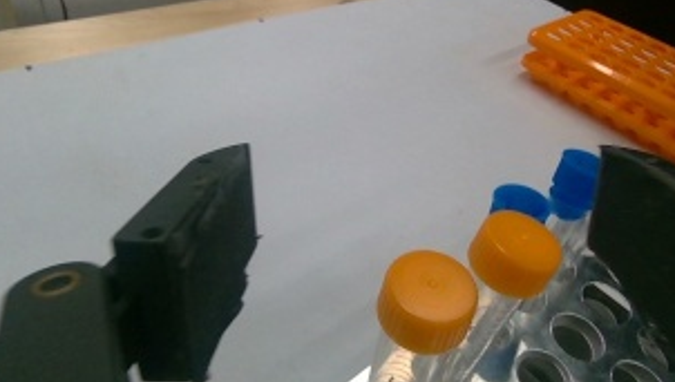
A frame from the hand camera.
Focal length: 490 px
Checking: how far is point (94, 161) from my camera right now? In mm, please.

about 305 mm

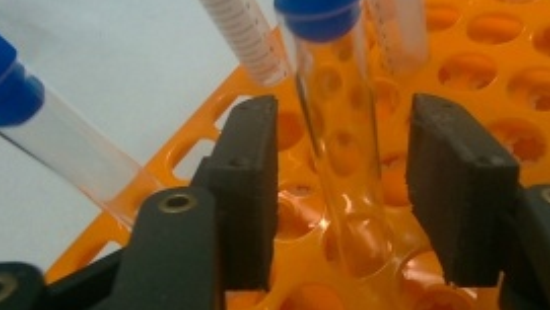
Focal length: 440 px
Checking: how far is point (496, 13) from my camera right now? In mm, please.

about 149 mm

